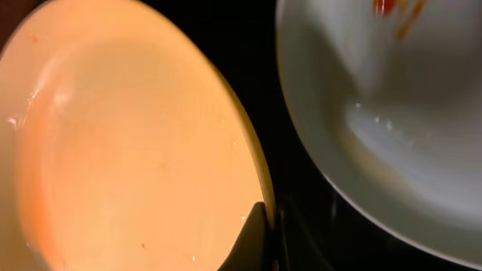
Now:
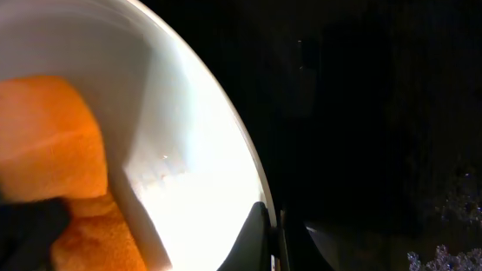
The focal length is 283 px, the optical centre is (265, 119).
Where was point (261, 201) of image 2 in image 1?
on the gripper
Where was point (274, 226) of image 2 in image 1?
on the gripper
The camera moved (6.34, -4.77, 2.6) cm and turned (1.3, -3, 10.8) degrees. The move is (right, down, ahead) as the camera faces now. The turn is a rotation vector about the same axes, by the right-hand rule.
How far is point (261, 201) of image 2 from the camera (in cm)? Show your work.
Same point in image 1: it moves with the camera, so can't triangulate
Depth by eye ≈ 9.2 cm
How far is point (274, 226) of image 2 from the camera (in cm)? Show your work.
Same point in image 1: it moves with the camera, so can't triangulate
Depth by eye ≈ 8.6 cm
